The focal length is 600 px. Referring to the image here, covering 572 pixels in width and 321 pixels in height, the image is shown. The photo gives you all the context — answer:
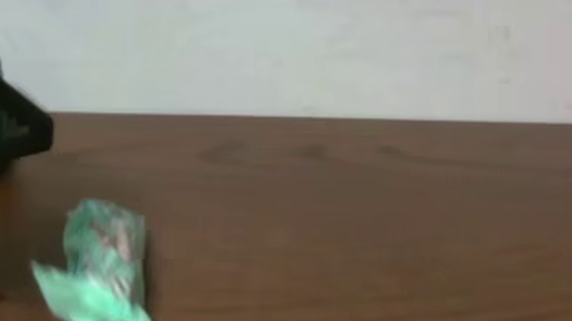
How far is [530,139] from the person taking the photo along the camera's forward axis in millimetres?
620

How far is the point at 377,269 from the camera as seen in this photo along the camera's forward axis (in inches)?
15.88

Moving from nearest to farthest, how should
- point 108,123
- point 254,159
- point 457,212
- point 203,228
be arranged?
point 203,228 < point 457,212 < point 254,159 < point 108,123

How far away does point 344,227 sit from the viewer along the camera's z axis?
0.45 m

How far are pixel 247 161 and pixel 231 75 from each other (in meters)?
0.11

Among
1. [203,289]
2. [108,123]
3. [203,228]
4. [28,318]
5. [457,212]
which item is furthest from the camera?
[108,123]

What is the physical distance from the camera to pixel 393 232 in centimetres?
44.7

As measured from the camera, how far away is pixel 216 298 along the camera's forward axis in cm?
36.0

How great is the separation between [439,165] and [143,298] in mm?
310

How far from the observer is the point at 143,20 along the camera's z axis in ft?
1.83

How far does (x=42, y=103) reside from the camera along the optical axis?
1.910 ft

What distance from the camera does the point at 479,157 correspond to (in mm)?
572

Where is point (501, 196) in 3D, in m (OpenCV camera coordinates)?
(0.171, 0.030, 0.511)

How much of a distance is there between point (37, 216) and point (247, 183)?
0.559 ft

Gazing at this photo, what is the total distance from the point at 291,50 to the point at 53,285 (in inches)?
14.21

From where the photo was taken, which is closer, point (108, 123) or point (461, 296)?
point (461, 296)

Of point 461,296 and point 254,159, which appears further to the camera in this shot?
point 254,159

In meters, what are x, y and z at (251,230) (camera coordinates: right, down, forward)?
(-0.026, 0.051, 0.432)

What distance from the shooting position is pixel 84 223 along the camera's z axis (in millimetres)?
344

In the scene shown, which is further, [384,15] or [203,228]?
[384,15]

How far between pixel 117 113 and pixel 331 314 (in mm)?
343

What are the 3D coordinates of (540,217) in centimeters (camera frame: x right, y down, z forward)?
(19.1, 4.5, 48.6)

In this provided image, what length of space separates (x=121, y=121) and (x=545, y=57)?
1.371 feet
